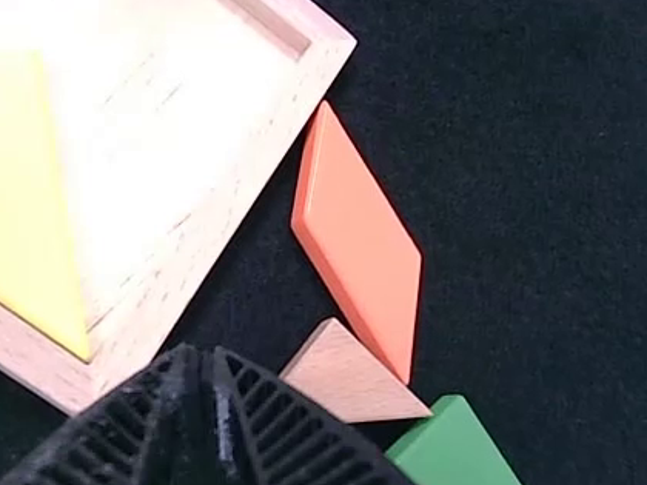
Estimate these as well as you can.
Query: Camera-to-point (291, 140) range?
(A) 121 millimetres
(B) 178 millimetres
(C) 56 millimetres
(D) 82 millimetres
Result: (B) 178 millimetres
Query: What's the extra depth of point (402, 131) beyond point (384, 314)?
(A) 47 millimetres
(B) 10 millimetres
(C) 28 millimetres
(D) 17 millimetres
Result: (C) 28 millimetres
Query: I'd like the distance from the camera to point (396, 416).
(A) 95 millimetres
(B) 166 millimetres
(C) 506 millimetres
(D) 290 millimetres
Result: (B) 166 millimetres
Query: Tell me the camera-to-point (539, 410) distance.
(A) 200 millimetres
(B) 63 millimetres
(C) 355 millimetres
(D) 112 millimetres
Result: (A) 200 millimetres
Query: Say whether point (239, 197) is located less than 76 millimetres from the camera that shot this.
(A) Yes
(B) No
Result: (B) No
